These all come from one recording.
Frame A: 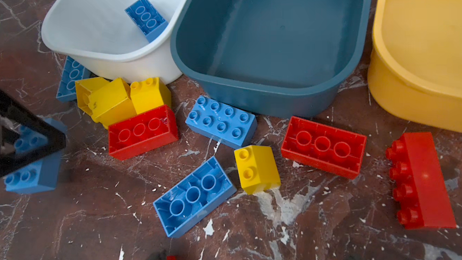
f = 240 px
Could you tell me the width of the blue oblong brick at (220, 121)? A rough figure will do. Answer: 0.03 m
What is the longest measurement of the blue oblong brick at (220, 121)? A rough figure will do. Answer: 0.07 m
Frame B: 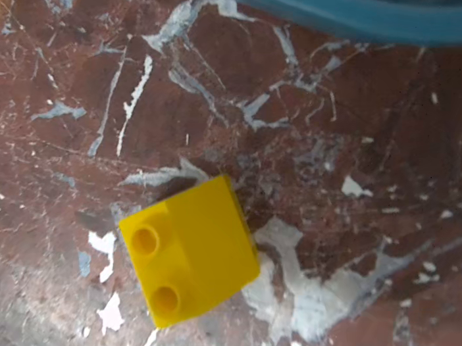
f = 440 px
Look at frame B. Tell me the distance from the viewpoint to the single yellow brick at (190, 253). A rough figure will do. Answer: 0.13 m
